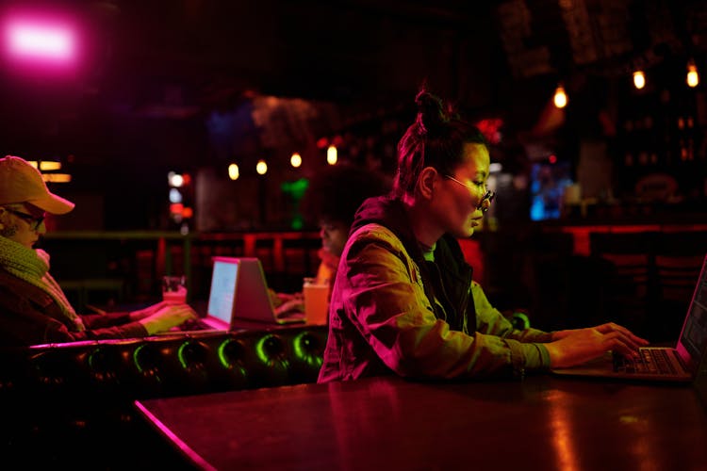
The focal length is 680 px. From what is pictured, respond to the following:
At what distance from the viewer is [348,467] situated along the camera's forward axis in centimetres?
88

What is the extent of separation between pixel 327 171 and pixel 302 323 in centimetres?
86

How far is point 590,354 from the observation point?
1530mm

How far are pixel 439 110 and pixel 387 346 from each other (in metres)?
0.65

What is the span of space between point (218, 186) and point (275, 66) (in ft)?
27.7

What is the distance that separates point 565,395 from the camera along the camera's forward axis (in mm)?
1305

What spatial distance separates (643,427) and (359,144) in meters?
11.6

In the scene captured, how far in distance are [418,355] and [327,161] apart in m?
10.9

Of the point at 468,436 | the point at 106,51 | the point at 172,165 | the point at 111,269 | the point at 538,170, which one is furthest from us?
the point at 172,165

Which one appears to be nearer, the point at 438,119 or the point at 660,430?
the point at 660,430

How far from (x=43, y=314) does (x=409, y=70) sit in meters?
7.44

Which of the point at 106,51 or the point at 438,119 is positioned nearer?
the point at 438,119

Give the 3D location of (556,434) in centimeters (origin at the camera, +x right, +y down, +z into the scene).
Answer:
(30, 30, 102)

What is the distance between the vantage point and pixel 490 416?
114 centimetres

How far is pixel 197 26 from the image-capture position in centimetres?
739

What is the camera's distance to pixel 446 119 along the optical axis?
1790mm

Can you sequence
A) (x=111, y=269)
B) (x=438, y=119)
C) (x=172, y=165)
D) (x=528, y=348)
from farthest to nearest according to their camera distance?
1. (x=172, y=165)
2. (x=111, y=269)
3. (x=438, y=119)
4. (x=528, y=348)

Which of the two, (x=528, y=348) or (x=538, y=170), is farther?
(x=538, y=170)

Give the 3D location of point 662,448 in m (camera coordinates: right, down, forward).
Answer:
(0.43, 0.30, 0.95)

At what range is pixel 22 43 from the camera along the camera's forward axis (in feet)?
21.4

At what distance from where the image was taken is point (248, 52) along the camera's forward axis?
7801 mm

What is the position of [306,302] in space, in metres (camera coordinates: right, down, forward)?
(-0.19, 0.28, 2.84)

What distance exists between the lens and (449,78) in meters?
9.30
